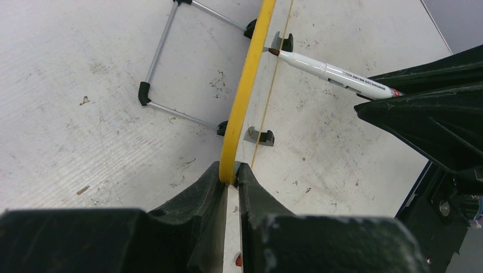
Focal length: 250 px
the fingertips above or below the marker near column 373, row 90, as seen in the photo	below
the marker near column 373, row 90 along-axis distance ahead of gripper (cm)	4
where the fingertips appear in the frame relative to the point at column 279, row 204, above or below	above
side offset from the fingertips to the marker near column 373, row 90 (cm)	9 to the right
